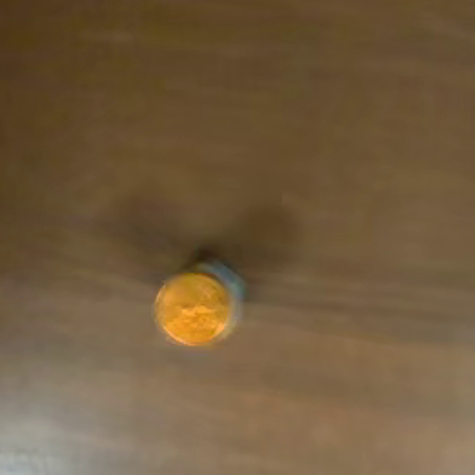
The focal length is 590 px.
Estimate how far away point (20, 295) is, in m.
0.371
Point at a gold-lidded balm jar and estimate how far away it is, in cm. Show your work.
Location: (199, 297)
Edges: (172, 277), (228, 332)
Size in the image = √((228 - 172)² + (332 - 277)²) = 78 px
Physical size ≈ 4.2 cm
Distance = focal length × physical size / size in the image = 590 × 4.2 / 78 = 31.8 cm
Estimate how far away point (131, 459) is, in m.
0.387
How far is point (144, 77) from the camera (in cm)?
34.1
